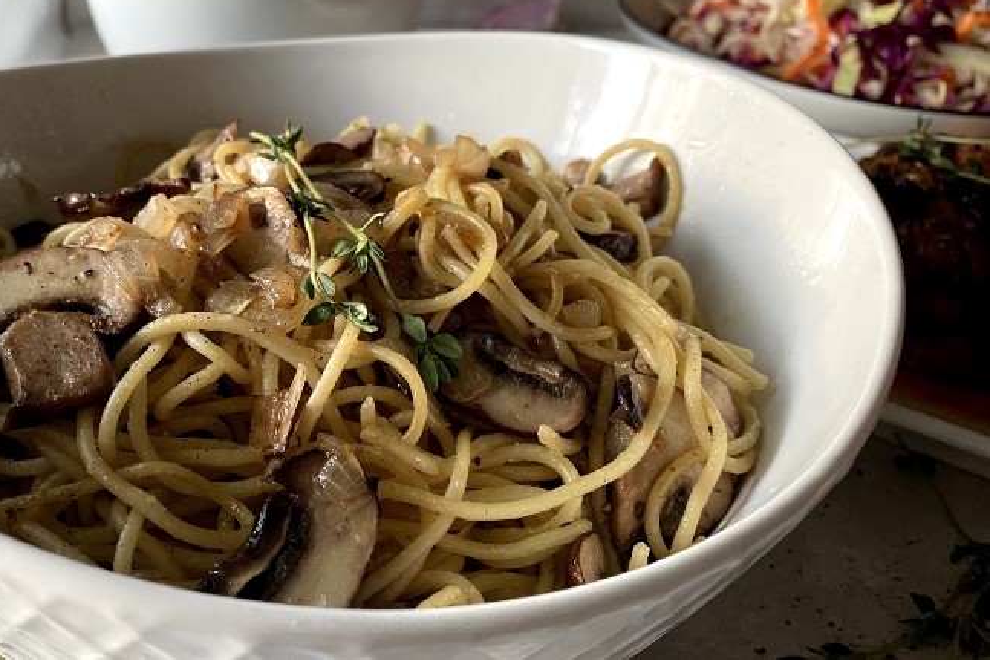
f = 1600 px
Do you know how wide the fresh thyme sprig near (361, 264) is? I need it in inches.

0.7

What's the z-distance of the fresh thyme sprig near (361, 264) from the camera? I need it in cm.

25.9

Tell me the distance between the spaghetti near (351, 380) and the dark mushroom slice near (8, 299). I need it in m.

0.058

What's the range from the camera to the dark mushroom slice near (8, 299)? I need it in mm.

266

